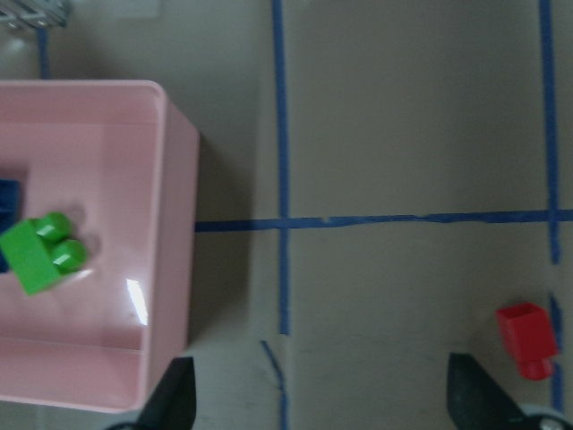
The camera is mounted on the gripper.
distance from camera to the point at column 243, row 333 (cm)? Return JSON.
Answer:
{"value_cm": 39.6}
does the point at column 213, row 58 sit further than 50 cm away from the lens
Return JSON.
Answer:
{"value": false}
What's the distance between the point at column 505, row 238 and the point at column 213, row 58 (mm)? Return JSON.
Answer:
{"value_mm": 317}
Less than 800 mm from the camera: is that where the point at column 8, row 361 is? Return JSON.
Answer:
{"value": true}
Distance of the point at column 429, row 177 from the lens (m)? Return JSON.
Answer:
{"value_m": 0.377}
